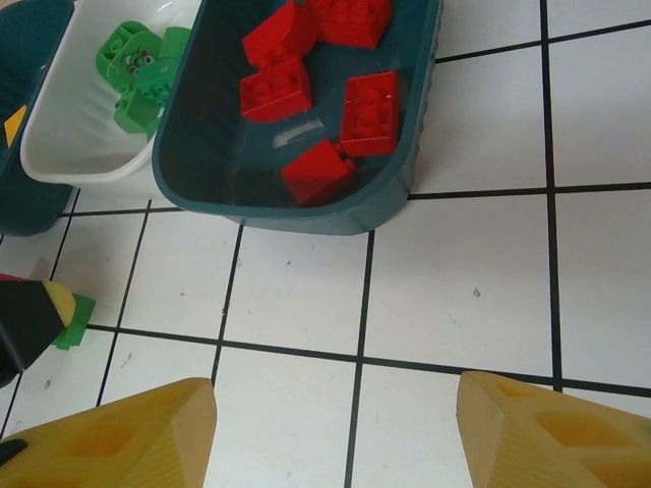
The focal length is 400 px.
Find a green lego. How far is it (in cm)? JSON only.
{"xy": [71, 338], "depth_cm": 31.6}
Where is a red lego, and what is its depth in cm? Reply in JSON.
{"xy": [371, 109], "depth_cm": 25.1}
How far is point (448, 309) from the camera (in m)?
0.22
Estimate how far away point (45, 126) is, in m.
0.34
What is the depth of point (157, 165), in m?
0.24
